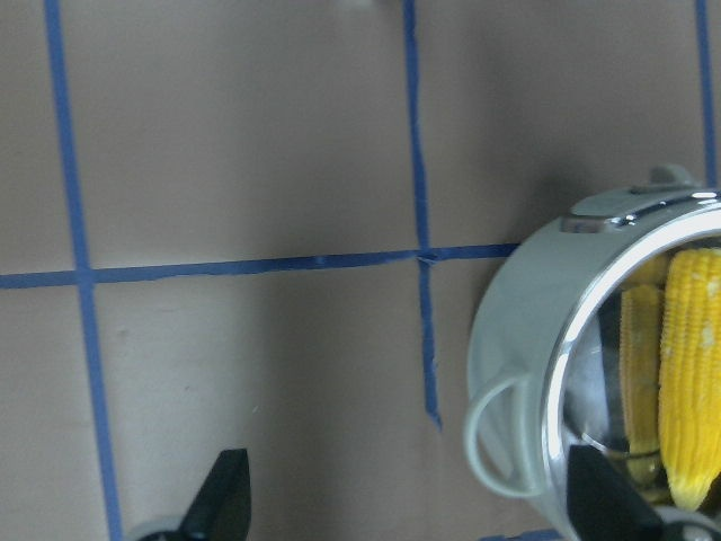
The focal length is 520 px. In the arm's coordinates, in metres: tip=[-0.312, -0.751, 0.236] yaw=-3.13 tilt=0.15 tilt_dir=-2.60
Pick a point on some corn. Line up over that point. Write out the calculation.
Corn: at (690, 397)
Where the gripper would land: (341, 338)
Error right in the image ≈ 0.223 m
Error up in the image ≈ -0.036 m
Image right, in the arm's axes = (cos(yaw), sin(yaw)) = (cos(-3.13), sin(-3.13)) = (-1.000, -0.012)
Image up, in the arm's axes = (-sin(yaw), cos(yaw)) = (0.012, -1.000)
Move = error right × image right + error up × image up = 0.223 × (-1.000, -0.012) + (-0.036) × (0.012, -1.000) = (-0.223, 0.033) m
New position = tip + move = (-0.312, -0.751) + (-0.223, 0.033) = (-0.535, -0.718) m
Length of the move = √((-0.223)² + 0.033²) = 0.225 m
Lined up already (within 0.02 m)? 0.225 ≥ 0.02, so no
